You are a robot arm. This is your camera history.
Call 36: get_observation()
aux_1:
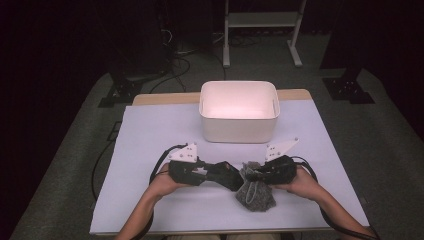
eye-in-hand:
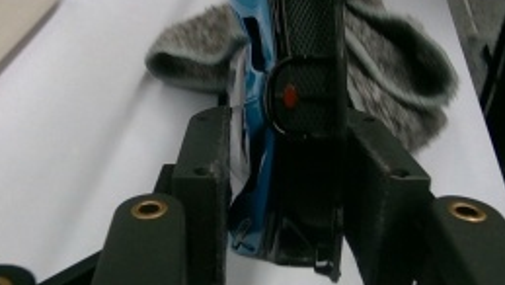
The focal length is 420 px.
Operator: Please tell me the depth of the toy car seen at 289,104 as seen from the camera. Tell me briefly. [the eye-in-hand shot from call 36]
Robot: Maybe 8.9 centimeters.
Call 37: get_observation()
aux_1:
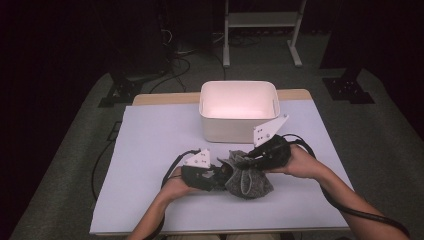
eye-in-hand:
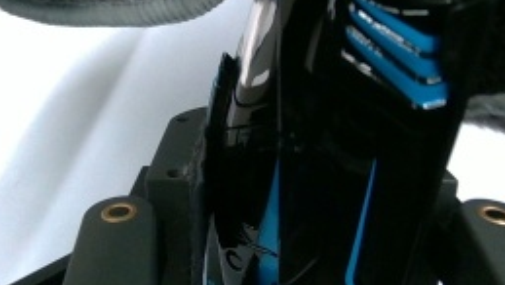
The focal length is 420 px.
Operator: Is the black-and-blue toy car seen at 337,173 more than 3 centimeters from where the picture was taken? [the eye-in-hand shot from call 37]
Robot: yes
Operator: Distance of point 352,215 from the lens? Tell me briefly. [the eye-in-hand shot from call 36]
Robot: Roughly 9.0 centimeters.
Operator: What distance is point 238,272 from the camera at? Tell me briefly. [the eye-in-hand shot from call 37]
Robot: It's roughly 8.3 centimeters from the lens.
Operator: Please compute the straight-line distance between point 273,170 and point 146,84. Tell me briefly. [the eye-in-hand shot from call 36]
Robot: I'd say 17.5 centimeters.
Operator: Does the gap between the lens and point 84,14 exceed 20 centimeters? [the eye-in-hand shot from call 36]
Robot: yes
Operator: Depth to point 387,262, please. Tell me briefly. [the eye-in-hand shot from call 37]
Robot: Looks like 7.1 centimeters.
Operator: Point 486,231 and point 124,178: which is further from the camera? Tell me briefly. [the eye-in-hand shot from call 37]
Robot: I think point 124,178.
